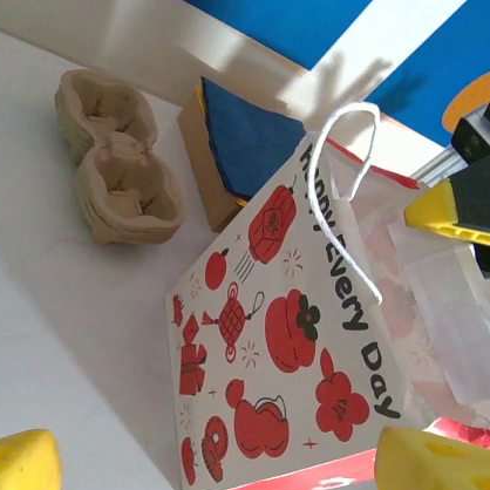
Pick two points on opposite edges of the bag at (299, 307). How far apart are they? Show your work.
True size ≈ 28.3 cm
Edge pixels: (169, 335), (478, 271)
Apparent size = √((478 − 169)² + (335 − 271)²) = 316 px
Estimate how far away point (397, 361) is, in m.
0.231
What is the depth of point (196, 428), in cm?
41.0
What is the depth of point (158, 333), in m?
0.483
